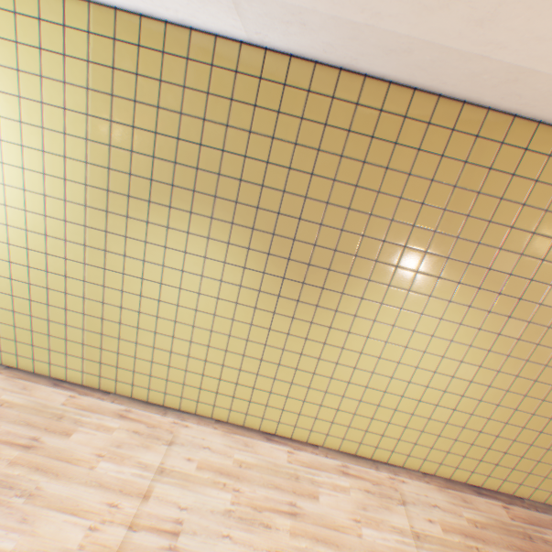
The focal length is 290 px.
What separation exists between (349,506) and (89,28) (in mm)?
5681

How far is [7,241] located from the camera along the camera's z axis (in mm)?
3491

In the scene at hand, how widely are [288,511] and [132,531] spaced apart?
5.21ft

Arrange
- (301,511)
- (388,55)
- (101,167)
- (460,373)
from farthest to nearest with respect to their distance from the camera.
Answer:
(460,373) > (301,511) > (101,167) > (388,55)

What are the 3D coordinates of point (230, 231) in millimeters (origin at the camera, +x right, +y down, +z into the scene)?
(-500, -492, 3215)

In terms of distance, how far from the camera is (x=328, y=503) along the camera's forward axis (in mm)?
3452

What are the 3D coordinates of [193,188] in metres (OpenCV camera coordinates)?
(-0.87, -0.93, 3.09)

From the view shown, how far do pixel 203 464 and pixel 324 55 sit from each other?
444cm

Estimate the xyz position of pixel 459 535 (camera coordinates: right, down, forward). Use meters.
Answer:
(2.17, 3.07, 3.47)

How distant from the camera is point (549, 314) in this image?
10.6 ft

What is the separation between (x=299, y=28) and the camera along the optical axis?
2.09 meters

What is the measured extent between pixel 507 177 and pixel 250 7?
269 cm

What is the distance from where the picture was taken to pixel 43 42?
2.75 metres

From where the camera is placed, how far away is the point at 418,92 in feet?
8.62

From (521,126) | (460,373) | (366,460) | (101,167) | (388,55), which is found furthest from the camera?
(366,460)

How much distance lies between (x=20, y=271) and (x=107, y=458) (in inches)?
96.8

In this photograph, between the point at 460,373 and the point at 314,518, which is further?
the point at 460,373

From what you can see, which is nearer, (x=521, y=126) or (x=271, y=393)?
(x=521, y=126)

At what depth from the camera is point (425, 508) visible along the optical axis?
3.68 meters

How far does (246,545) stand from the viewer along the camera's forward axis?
2.91m

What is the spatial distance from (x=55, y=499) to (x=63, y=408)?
114 centimetres

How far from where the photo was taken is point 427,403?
376 cm
